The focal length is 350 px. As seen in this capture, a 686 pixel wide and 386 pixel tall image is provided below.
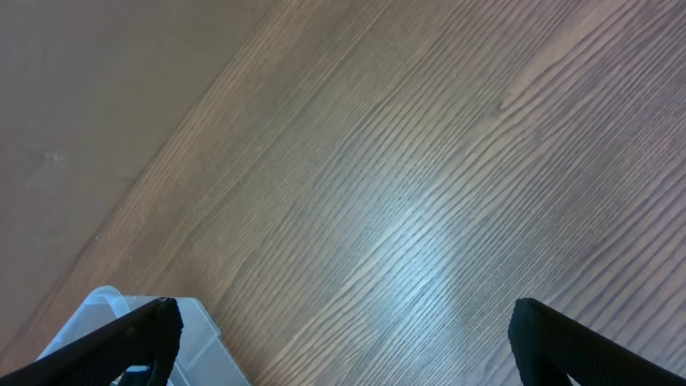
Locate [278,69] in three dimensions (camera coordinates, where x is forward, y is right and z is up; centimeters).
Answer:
(51.7, -9.2, 18.2)

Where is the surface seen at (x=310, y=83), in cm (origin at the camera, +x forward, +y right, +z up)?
(49.1, -4.2, 15.3)

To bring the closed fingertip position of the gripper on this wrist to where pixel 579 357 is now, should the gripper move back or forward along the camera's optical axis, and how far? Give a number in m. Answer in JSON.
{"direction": "back", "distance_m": 0.026}

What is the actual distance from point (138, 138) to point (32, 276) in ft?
0.949

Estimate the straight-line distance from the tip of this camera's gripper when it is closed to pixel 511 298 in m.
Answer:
0.319

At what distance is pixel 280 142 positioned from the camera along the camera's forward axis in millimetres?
491

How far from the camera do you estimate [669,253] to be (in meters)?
0.313

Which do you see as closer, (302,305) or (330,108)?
(302,305)

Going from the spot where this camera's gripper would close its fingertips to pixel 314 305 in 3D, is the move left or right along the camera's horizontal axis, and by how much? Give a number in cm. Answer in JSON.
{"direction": "left", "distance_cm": 3.1}

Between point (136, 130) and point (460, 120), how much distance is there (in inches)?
18.52

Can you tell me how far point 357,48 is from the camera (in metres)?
0.474

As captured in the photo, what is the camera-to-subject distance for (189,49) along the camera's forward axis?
509mm

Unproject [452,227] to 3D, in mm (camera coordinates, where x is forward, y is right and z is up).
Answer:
(385, 125, -40)

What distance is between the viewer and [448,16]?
43.5 cm

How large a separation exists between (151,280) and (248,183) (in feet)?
0.714

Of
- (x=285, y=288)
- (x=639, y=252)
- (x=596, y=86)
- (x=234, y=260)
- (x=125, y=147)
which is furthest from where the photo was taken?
(x=125, y=147)

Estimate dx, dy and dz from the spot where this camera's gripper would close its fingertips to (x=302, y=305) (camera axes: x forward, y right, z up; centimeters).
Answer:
(33.8, -4.6, -10.6)

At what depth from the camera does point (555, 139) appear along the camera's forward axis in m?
0.364

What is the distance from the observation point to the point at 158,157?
0.573 m

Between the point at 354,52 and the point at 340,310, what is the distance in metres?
0.339

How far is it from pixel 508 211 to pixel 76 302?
0.676m

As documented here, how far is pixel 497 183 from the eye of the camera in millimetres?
377

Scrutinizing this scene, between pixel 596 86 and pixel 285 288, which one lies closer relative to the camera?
pixel 596 86

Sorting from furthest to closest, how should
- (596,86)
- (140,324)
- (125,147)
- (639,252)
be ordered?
1. (125,147)
2. (596,86)
3. (639,252)
4. (140,324)

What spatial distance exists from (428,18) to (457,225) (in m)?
0.267

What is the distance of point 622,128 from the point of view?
344 millimetres

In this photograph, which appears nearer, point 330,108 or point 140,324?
point 140,324
